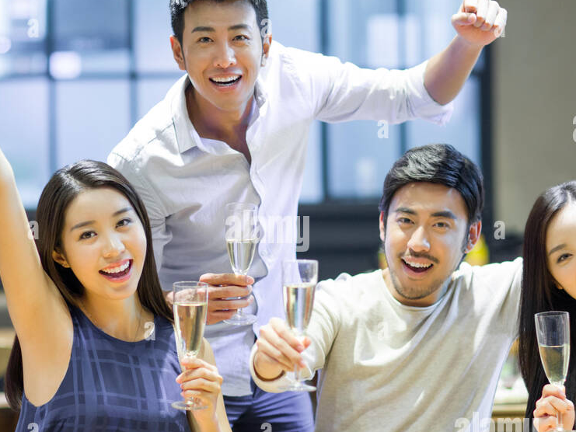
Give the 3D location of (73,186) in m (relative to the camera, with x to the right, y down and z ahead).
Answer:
(-0.43, -0.06, 2.10)

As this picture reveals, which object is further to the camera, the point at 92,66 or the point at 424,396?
the point at 92,66

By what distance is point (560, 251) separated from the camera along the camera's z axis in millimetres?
2061

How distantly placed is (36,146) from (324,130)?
2.27 metres

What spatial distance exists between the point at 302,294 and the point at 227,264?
35.2 inches

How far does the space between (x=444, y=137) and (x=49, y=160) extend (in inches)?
123

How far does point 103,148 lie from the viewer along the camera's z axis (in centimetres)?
834

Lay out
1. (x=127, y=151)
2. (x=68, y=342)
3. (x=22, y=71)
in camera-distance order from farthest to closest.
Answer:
(x=22, y=71)
(x=127, y=151)
(x=68, y=342)

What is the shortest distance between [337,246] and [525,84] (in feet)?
6.41

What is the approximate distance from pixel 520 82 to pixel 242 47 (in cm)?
629

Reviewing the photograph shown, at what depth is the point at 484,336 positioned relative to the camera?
2280 millimetres

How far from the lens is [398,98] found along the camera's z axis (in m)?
2.80

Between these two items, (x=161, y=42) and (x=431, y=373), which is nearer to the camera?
(x=431, y=373)

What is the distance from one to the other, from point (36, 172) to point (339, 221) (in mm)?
2429

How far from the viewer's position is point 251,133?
8.55 ft

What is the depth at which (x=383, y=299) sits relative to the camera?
7.75 feet

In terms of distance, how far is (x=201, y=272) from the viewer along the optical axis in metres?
2.70

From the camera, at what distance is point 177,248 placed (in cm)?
268

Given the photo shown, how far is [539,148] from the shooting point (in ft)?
27.5

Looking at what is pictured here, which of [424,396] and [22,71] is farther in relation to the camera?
[22,71]

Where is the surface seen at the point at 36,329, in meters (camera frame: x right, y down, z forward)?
(-0.48, 0.22, 2.01)

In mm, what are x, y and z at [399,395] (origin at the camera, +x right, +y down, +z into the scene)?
(239, 386, 2260)

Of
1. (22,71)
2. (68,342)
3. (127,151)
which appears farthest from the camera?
(22,71)
